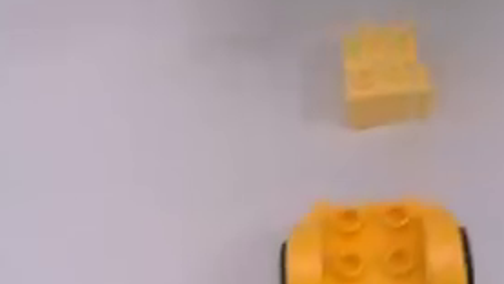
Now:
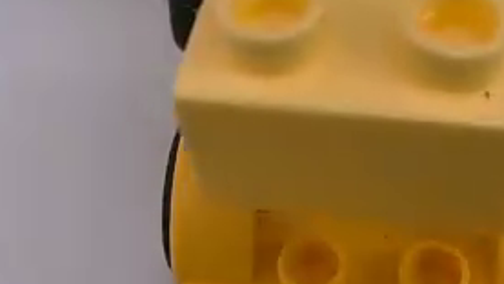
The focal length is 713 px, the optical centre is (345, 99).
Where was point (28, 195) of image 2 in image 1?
[204, 273]
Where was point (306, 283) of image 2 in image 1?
out of view
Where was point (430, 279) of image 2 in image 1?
out of view
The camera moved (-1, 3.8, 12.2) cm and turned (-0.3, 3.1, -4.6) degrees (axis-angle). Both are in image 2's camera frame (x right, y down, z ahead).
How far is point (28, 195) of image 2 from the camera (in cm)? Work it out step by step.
Match in image 1: (204, 273)
Lens distortion: small
With the camera's turn undone = (204, 273) rotated by (0.3, -3.1, 4.6) degrees = (150, 258)
Parallax in x = 150 - 28 = 122 px
Pixels from centre = 150 - 345 = -195 px
Depth = (focal length * move right - pixels from centre * move ahead) / parallax = (713 * (-1) - (-195) * 12.2) / 122 = (-713 - (-2379)) / 122 = 1666 / 122 = 13.7 cm
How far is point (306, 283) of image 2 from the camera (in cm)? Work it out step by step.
Match in image 1: out of view, so can't triangulate
Depth ≈ 9.6 cm
